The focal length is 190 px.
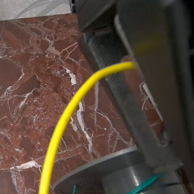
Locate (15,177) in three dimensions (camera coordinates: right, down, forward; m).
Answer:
(-0.134, 0.129, 0.299)

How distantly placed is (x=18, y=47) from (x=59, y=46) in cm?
10.3

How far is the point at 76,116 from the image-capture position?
0.40 meters

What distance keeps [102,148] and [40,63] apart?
23.0 cm

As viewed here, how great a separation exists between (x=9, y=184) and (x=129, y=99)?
0.895 feet

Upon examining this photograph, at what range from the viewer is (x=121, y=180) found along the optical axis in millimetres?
215

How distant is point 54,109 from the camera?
0.39 meters

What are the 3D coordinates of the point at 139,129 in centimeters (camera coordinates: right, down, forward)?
(2.1, 1.7, 11.7)

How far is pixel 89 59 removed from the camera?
0.11m

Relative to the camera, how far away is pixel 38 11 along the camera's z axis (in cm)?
60.0

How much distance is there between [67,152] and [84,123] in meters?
0.07

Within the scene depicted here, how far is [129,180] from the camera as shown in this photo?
0.697 feet

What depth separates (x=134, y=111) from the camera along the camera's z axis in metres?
0.12

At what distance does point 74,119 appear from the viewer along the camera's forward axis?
392 mm

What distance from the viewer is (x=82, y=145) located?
1.201 ft

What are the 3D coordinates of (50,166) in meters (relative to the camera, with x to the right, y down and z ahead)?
(-0.019, 0.027, 0.077)

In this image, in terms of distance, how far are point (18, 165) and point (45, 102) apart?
0.446ft
